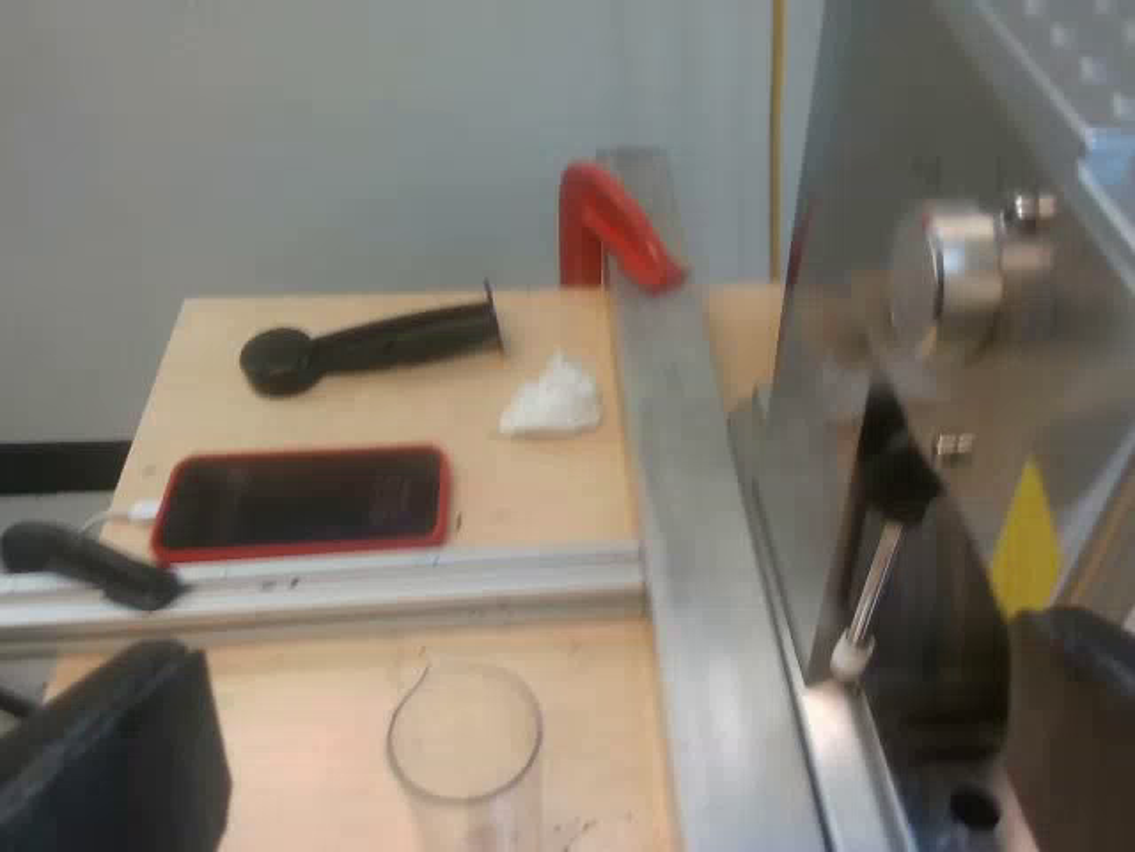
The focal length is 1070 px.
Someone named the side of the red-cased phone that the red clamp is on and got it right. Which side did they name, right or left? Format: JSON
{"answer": "right"}
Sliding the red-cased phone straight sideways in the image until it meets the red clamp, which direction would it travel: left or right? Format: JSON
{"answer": "right"}
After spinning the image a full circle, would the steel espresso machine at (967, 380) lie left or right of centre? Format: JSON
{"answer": "right"}
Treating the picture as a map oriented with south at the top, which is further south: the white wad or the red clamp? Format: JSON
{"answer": "the red clamp"}
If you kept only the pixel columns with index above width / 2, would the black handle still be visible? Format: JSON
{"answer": "no"}
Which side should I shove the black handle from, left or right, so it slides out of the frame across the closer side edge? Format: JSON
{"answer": "right"}
